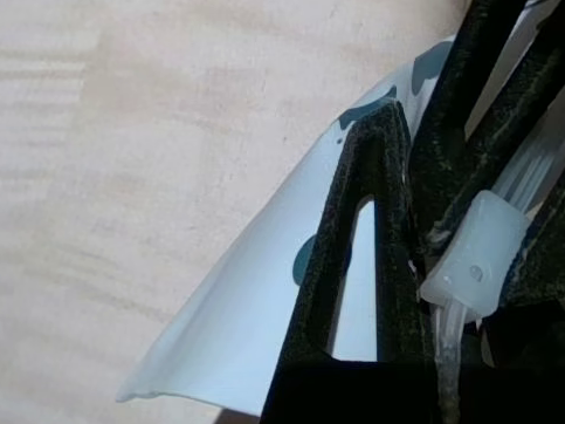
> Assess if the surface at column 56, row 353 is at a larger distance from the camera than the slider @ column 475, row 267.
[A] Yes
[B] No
[A]
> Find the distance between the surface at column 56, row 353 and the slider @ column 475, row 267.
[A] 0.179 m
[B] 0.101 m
[A]
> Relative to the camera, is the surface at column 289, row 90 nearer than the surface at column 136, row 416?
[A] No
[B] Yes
[A]
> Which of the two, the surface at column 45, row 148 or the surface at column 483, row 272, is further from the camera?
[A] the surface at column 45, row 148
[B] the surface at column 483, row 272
[A]
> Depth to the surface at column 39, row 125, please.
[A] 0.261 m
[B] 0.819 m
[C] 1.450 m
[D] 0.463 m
[A]
